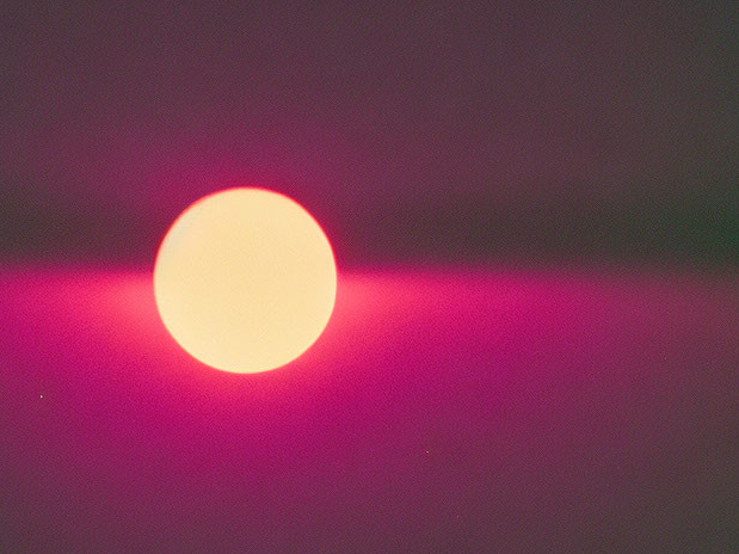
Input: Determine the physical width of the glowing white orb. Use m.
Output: Approximately 0.300 m
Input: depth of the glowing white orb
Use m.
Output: Approximately 1.090 m
